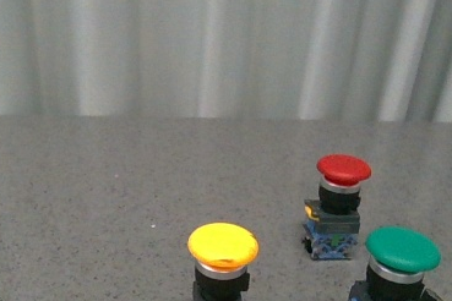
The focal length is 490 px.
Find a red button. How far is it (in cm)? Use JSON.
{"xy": [342, 169], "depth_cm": 35.2}
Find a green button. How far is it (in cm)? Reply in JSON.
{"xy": [401, 248], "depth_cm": 26.3}
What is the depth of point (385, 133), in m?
0.632
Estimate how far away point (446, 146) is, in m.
0.596
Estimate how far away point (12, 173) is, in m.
0.513
